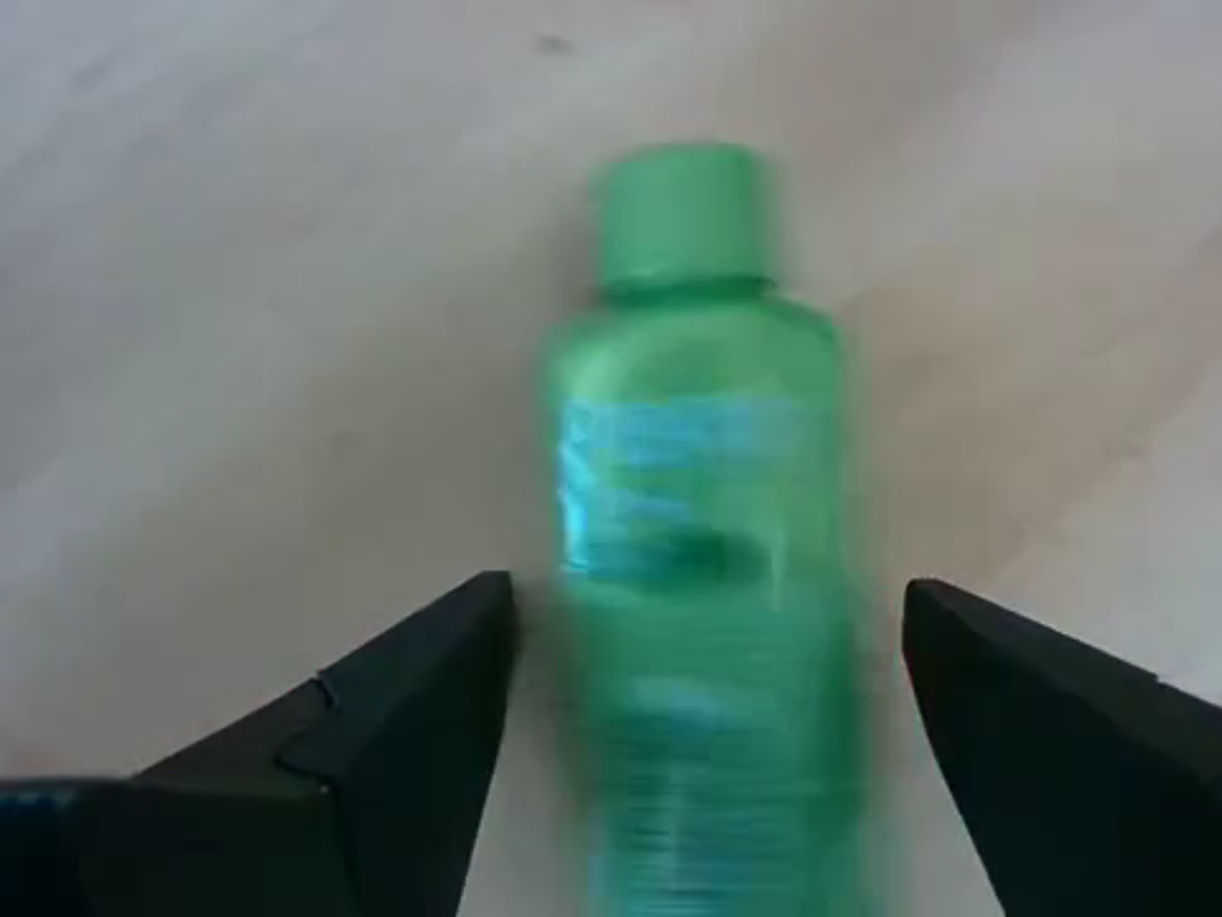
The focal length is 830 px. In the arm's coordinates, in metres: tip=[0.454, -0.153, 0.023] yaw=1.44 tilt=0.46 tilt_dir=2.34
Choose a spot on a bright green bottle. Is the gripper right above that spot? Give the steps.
Bright green bottle: at (693, 378)
Spot straight below the gripper: (712, 609)
Offset right in the picture ≈ -0.003 m
Offset up in the picture ≈ 0.031 m
Picture right, in the arm's axes = (cos(yaw), sin(yaw)) = (cos(1.44), sin(1.44)) = (0.130, 0.991)
Picture up, in the arm's axes = (-sin(yaw), cos(yaw)) = (-0.991, 0.130)
Move = offset right × picture right + offset up × picture up = -0.003 × (0.130, 0.991) + 0.031 × (-0.991, 0.130) = (-0.031, 0.001) m
Target = tip + move = (0.454, -0.153) + (-0.031, 0.001) = (0.423, -0.152) m
Length of the move = √((-0.031)² + 0.001²) = 0.031 m
Lined up (within 0.02 m)? 0.031 ≥ 0.02, so no
